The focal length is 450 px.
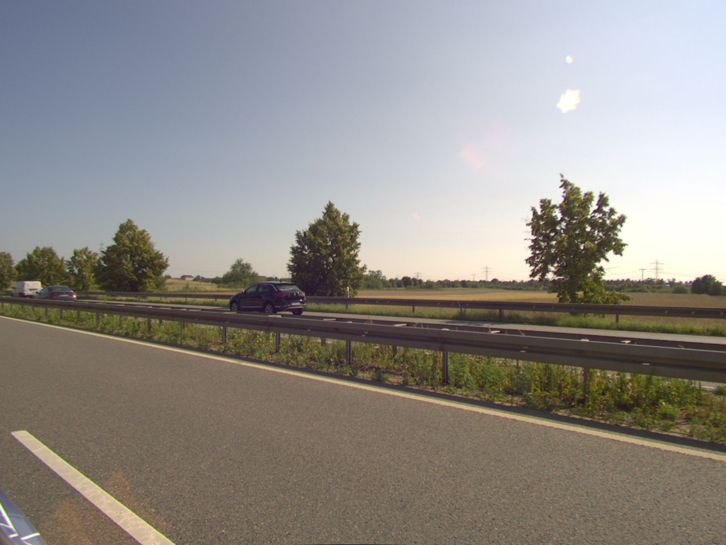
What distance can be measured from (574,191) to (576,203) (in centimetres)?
75

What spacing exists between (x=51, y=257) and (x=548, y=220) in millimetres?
73618

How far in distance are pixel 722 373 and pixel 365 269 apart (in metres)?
26.1

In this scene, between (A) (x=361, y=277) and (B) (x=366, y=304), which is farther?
(A) (x=361, y=277)

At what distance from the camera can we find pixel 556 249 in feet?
60.5

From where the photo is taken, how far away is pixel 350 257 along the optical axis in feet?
105

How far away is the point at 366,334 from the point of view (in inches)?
301

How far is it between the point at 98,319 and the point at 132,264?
3498cm

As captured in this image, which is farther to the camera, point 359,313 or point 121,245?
point 121,245

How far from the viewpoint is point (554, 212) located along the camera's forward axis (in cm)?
1982

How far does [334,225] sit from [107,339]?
1888cm

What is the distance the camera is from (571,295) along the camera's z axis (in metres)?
19.5

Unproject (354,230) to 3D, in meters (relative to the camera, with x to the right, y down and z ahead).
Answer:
(-0.61, -2.66, 29.78)

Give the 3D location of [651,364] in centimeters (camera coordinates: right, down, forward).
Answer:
(310, 96, 494)

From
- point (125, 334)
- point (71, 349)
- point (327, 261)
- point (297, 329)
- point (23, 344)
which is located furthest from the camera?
point (327, 261)

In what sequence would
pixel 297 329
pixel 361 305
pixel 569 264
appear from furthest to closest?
1. pixel 361 305
2. pixel 569 264
3. pixel 297 329

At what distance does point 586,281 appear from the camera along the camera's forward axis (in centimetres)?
1854

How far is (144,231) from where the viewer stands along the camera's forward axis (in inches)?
1882

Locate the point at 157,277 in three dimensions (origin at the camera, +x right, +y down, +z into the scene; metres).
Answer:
(-22.58, 0.53, 49.15)

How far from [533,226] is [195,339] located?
15.6 meters

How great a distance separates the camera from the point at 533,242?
20766 mm

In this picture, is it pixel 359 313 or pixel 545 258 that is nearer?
pixel 545 258

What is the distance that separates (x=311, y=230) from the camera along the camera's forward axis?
3017 centimetres
